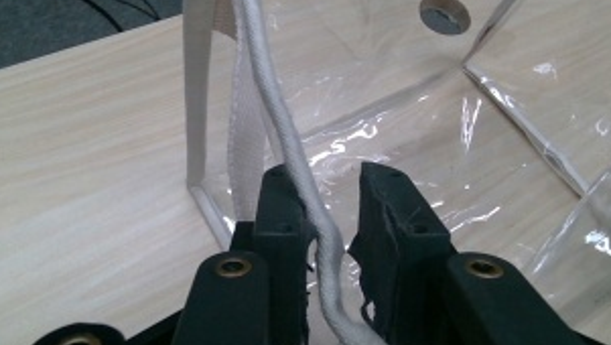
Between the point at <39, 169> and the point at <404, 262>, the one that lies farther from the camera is the point at <39, 169>.
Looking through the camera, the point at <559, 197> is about 31.1 cm away.
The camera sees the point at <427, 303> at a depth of 8.0 cm.
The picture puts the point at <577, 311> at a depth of 27.6 cm.
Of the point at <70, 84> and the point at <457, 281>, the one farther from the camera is the point at <70, 84>.
